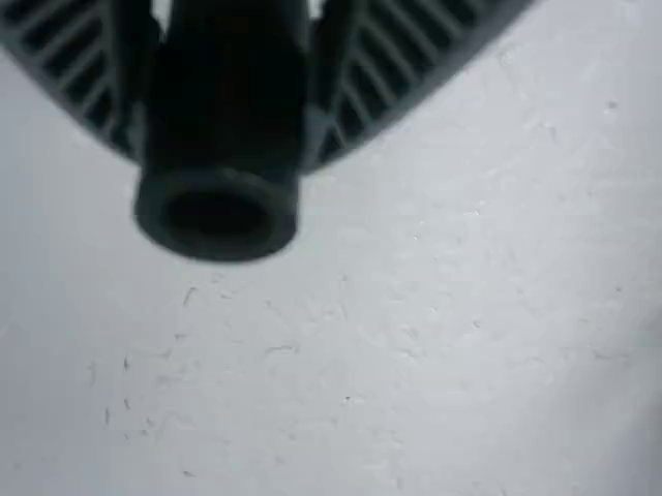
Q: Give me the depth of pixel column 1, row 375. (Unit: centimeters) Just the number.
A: 33.8
